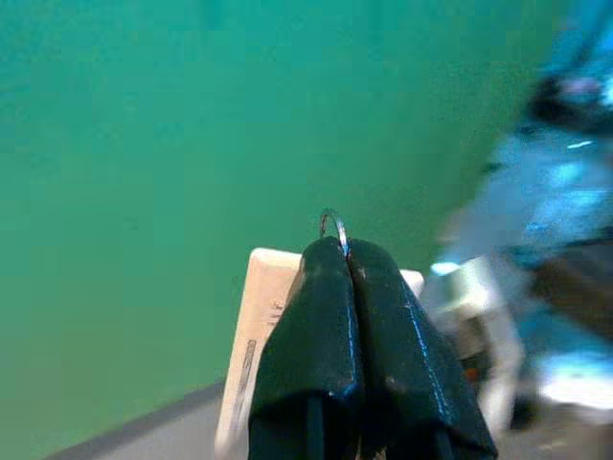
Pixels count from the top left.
Of pixel (x=330, y=316) and pixel (x=567, y=418), is the latter farther from the camera? (yes/no)
yes

Give me the depth of pixel (x=383, y=310). Reply in plain English.
Pixel (x=383, y=310) sits about 6.6 cm away.

Camera distance of pixel (x=273, y=338)? Reply in plain English.
Around 6.6 cm.

At what distance from the camera does pixel (x=267, y=263) appear? Reply in plain English.
11.8 cm or so.

